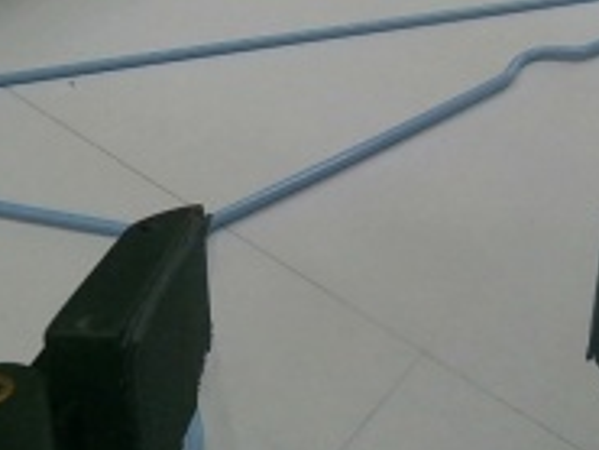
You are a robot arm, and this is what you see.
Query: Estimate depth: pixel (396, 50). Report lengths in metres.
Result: 0.28 metres.
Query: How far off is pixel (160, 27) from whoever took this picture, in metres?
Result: Somewhere near 0.31 metres.
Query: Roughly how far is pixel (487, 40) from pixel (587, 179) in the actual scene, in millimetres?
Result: Close to 84 millimetres.
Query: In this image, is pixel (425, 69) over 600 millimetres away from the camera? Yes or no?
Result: no
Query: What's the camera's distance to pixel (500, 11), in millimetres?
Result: Looks like 294 millimetres.
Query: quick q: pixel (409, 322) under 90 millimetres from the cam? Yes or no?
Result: no
